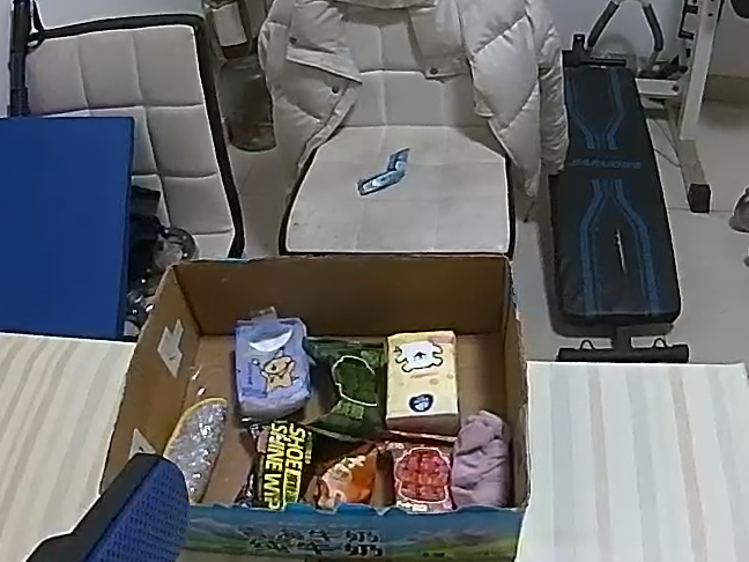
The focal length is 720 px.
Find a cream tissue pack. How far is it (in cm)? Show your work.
Location: (423, 383)
Edge pixels: (385, 382), (458, 382)
Span in pixels = 458 - 385 = 73 px
Actual span ~ 6.5 cm
Distance from the camera = focal length * actual span / span in pixels = 720 * 6.5 / 73 = 64.1 cm
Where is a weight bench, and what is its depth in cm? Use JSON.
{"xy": [614, 209], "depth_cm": 172.5}
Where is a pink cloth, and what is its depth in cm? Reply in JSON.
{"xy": [481, 453], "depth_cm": 56.5}
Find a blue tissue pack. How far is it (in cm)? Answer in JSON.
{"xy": [267, 364], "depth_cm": 65.0}
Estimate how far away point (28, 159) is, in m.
1.04
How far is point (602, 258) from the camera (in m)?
1.65
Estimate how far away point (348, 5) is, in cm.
133.1
